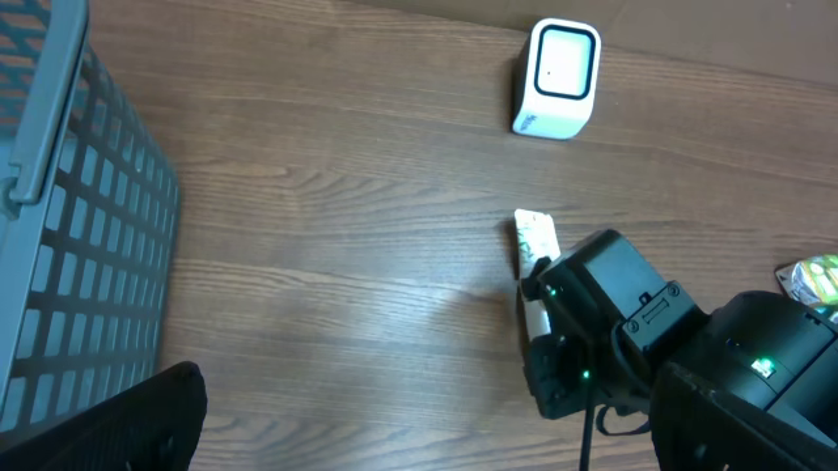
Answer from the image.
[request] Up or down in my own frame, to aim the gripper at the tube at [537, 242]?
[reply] down
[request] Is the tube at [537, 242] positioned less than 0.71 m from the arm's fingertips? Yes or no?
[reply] yes
